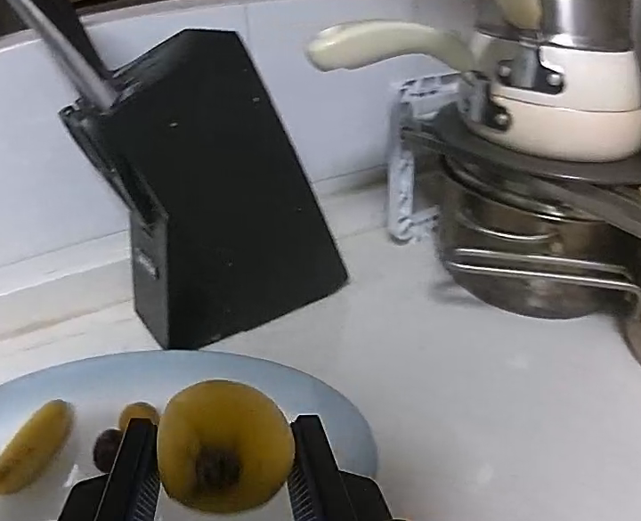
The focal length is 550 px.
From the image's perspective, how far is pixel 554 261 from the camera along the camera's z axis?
390 mm

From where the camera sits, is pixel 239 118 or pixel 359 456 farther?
pixel 239 118

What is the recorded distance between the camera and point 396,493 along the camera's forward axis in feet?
0.99

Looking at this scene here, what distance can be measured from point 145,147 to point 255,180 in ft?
0.28

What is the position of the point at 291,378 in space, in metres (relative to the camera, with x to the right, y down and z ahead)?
(-0.018, 0.077, 0.355)

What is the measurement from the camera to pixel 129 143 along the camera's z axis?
1.043ft

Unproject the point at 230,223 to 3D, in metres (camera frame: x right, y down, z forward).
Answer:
(-0.063, -0.027, 0.385)

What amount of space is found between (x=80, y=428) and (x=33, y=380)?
0.183 ft

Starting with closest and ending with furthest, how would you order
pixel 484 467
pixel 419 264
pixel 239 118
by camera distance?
pixel 484 467 < pixel 239 118 < pixel 419 264

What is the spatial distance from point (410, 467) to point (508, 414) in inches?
3.33

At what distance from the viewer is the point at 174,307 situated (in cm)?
38.8

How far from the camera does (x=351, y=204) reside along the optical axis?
0.57 m

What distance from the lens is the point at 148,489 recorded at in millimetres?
93

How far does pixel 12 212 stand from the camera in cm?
40.5

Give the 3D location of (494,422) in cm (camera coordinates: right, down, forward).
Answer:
(12.1, 10.6, 34.8)

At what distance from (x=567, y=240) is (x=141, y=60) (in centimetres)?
34.4

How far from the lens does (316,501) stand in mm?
86

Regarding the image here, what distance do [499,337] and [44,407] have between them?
34.6 cm

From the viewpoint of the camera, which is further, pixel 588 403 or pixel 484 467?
pixel 588 403

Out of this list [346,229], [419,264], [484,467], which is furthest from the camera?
[346,229]

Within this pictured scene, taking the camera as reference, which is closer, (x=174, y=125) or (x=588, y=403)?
(x=174, y=125)

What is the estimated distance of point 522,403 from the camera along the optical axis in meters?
0.36

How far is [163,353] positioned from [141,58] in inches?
8.56
